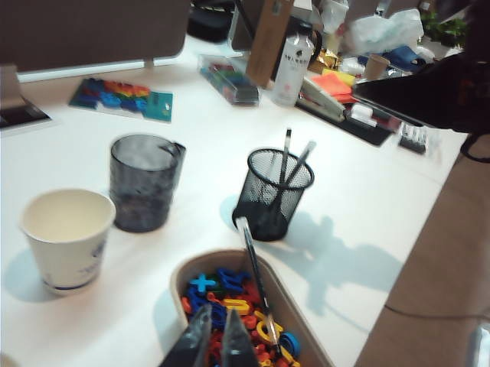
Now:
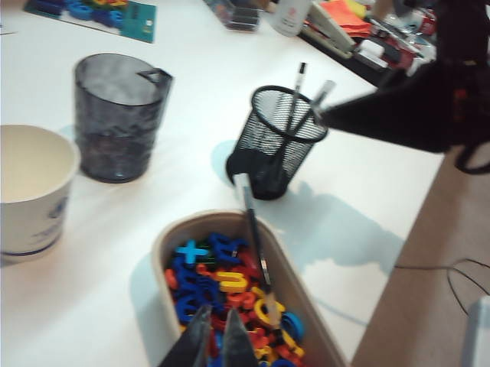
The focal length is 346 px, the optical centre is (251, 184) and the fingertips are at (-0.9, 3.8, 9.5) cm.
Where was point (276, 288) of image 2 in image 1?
[275, 312]
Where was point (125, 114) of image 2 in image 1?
[148, 177]
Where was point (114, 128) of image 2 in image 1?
[140, 188]
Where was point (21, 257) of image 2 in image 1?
[67, 291]
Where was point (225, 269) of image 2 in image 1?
[231, 297]
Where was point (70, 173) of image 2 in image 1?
[108, 221]
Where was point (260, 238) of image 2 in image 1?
[259, 269]
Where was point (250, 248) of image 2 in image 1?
[252, 279]
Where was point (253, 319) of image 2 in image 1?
[255, 337]
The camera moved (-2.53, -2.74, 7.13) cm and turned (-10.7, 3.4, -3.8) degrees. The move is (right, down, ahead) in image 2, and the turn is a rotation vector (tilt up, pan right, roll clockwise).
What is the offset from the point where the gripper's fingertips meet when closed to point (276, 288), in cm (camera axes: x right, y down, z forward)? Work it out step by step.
In image 1: (275, 312)
Lens distortion: small
With the camera's turn undone = (275, 312) rotated by (10.7, -3.4, 3.8) degrees = (248, 243)
Shift in y = 243 − 288 = -45 px
Pixels from centre = 243 − 184 = 59 px
Depth = (focal length × move down − pixels from centre × move ahead) ÷ shift = (346 × (-2.74) − 59 × 7.13) ÷ (-45) = (-948.04 − 420.67) ÷ (-45) = -1368.71 ÷ (-45) = 30.4 cm
Right of the camera = (x − centre x) × depth ÷ focal length = (276 − 251) × 30.4 ÷ 346 = 2.2 cm
Down from the camera = (y − centre y) × depth ÷ focal length = (288 − 184) × 30.4 ÷ 346 = 9.1 cm
From the fingertips = (right, down, depth) − fingertips = (2.2, 9.1, 30.4) − (-0.9, 3.8, 9.5) = (3.1, 5.3, 20.9) cm
Would the fingertips close on that exact spot? no
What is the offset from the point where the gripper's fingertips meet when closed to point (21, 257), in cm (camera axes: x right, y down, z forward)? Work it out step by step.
In image 1: (67, 291)
Lens distortion: small
With the camera's turn undone = (67, 291) rotated by (10.7, -3.4, 3.8) degrees = (42, 213)
Shift in y = 213 − 257 = -44 px
Pixels from centre = 213 − 184 = 29 px
Depth = (focal length × move down − pixels from centre × move ahead) ÷ shift = (346 × (-2.74) − 29 × 7.13) ÷ (-44) = (-948.04 − 206.77) ÷ (-44) = -1154.81 ÷ (-44) = 26.2 cm
Right of the camera ≈ -17.3 cm
Down from the camera ≈ 5.5 cm
From the fingertips = (right, down, depth) − fingertips = (-17.3, 5.5, 26.2) − (-0.9, 3.8, 9.5) = (-16.4, 1.7, 16.7) cm
Would the fingertips close on that exact spot? no
